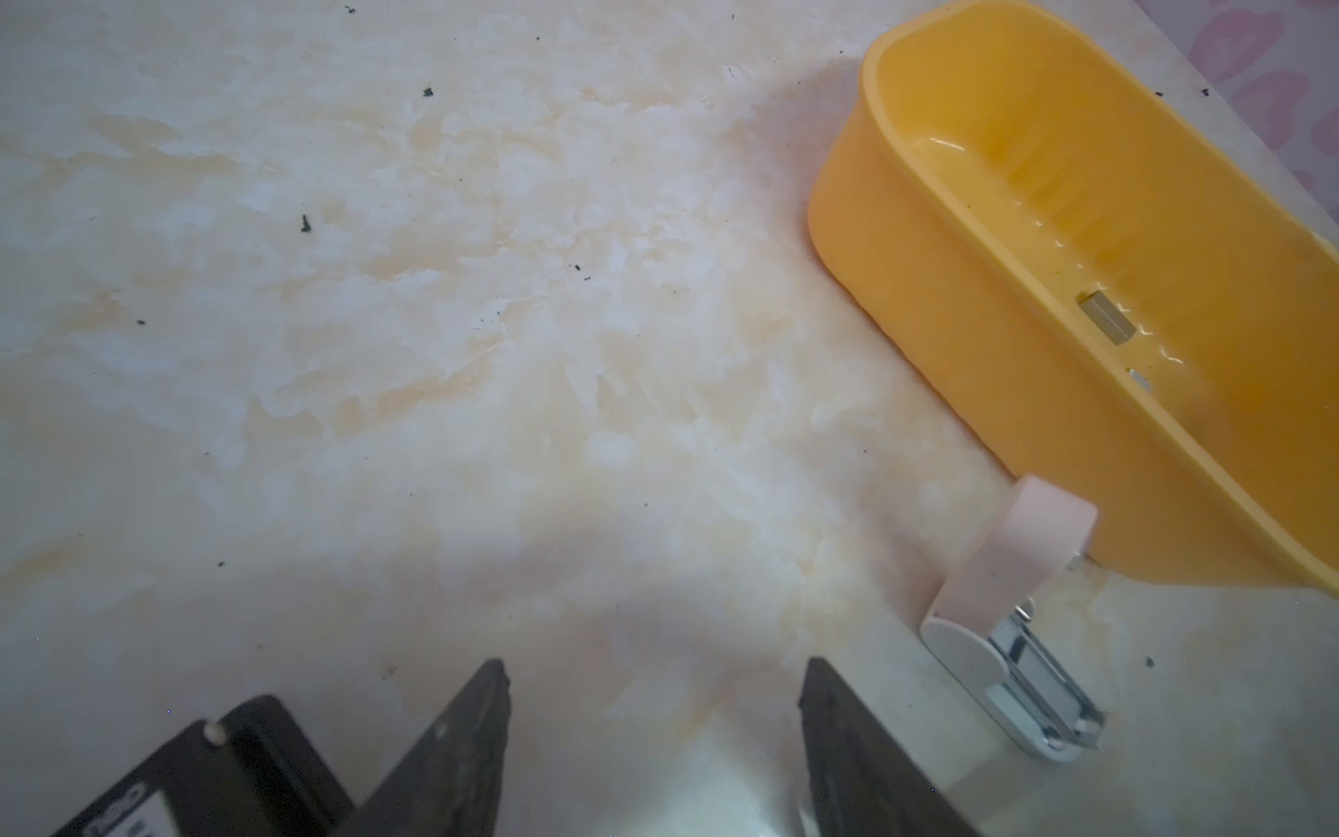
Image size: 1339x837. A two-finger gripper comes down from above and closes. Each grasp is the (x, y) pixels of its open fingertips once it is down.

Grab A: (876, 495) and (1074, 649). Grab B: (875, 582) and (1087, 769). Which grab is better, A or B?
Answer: A

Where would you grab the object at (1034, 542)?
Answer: [[916, 498], [1110, 670]]

